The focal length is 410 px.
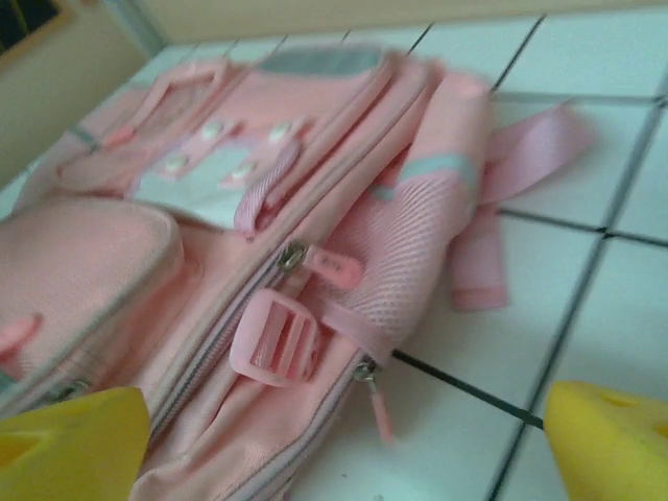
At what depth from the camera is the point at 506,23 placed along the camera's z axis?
1.108ft

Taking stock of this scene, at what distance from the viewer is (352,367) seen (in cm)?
15.8

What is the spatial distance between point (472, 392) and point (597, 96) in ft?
0.66

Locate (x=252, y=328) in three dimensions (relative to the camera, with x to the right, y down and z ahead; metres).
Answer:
(-0.031, 0.028, 0.155)

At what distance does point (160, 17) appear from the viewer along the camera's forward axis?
0.69 m

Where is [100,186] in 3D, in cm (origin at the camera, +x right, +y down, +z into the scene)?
(-16.4, -4.8, 28.8)

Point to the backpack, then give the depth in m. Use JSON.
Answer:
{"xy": [209, 261], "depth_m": 0.192}

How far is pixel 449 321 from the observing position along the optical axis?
20.2 centimetres

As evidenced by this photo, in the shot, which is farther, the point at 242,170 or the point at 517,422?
the point at 242,170

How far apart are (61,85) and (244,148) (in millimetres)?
618

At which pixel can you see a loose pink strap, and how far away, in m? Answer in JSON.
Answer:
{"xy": [522, 157], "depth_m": 0.221}

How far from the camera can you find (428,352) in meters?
0.20

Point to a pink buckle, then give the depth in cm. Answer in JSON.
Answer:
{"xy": [277, 334], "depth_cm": 15.9}

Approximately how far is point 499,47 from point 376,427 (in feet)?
0.98

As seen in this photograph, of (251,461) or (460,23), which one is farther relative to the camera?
(460,23)

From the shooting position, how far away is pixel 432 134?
0.649 ft

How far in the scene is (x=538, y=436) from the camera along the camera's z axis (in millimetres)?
159

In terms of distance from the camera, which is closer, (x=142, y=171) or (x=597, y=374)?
(x=597, y=374)

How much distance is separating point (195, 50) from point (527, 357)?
0.63 meters

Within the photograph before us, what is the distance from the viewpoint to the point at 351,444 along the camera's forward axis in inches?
7.29
